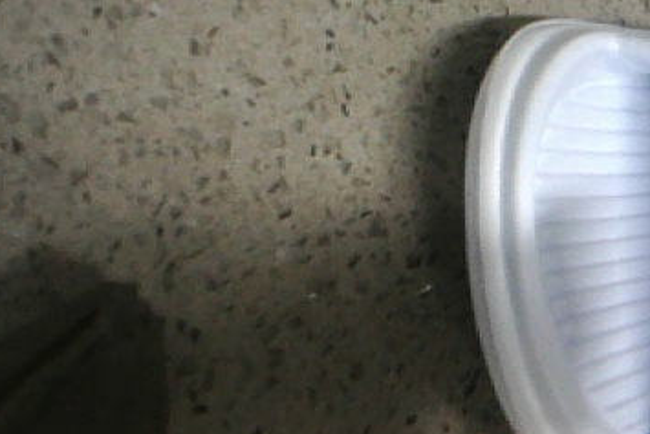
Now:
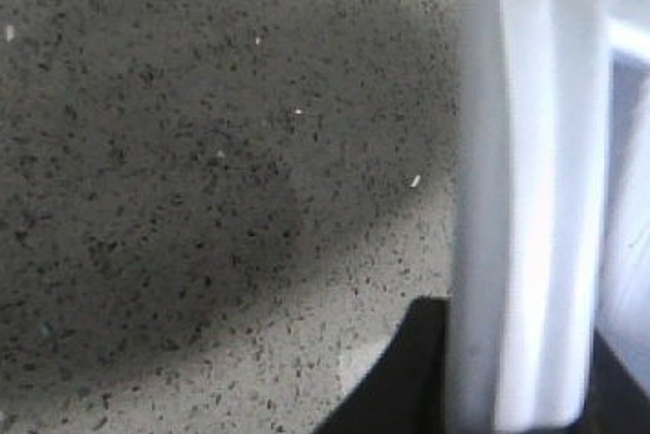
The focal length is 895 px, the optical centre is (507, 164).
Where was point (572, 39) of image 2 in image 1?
moved
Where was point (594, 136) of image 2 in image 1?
moved
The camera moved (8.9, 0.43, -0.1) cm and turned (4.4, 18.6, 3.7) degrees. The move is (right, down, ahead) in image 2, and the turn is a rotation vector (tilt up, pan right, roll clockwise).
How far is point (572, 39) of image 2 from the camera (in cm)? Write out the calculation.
In image 1: it moved, so can't triangulate
Depth by eye ≈ 10.9 cm
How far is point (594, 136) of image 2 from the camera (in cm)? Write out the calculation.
In image 1: it moved, so can't triangulate
Depth by eye ≈ 10.3 cm
